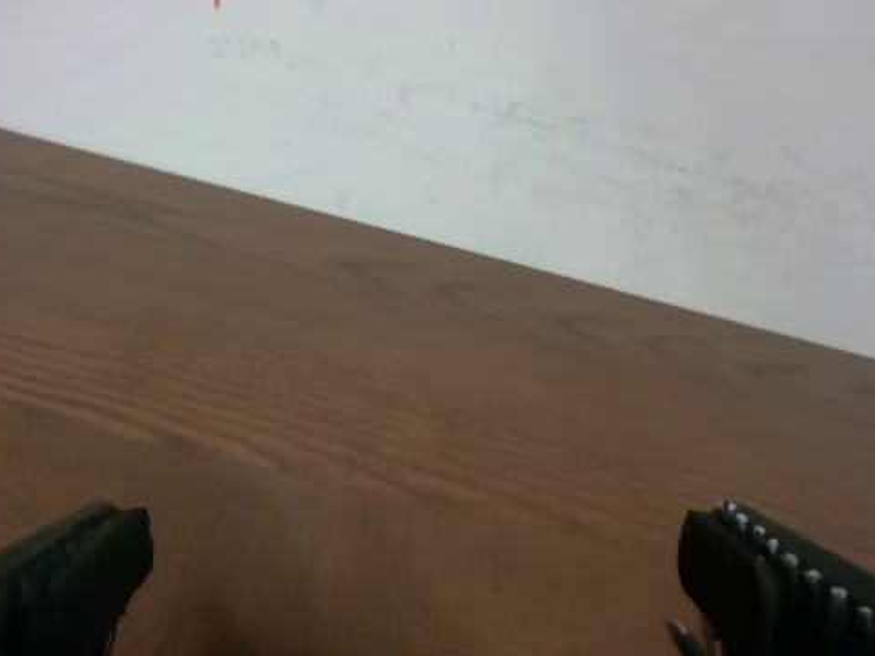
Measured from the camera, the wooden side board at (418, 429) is 36.8 cm away.
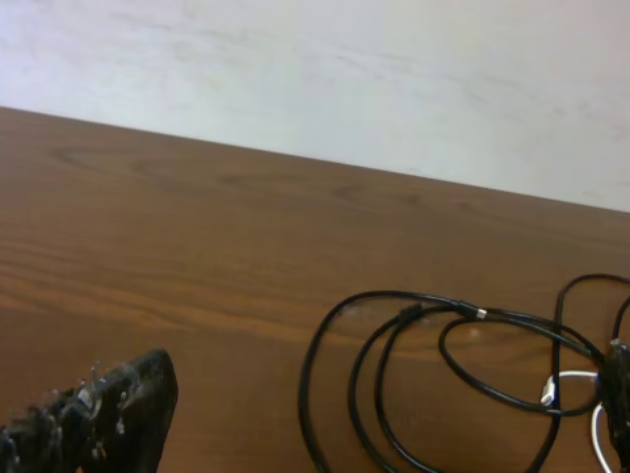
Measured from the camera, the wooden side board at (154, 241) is 38.7 cm away.
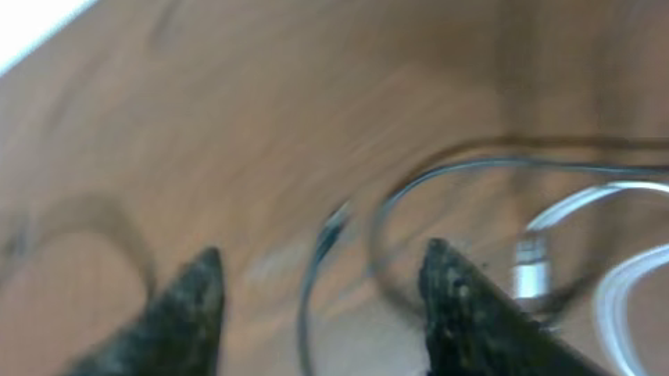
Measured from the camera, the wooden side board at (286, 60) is 33.4 cm away.
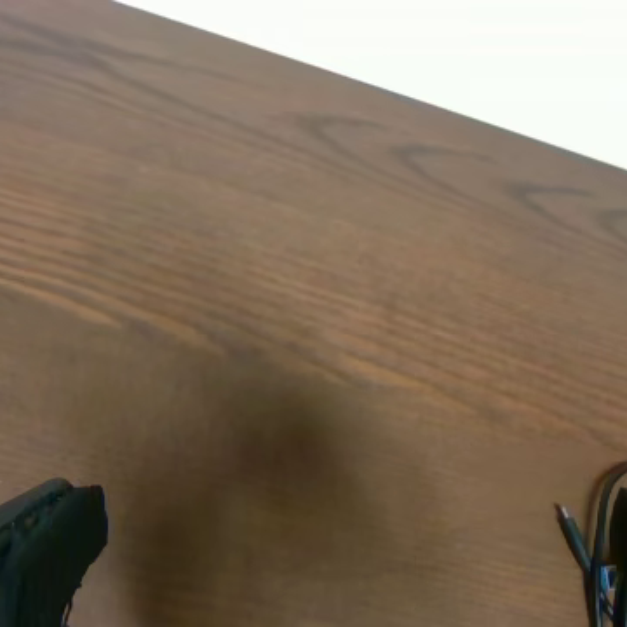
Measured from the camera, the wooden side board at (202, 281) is 36.0 cm away.
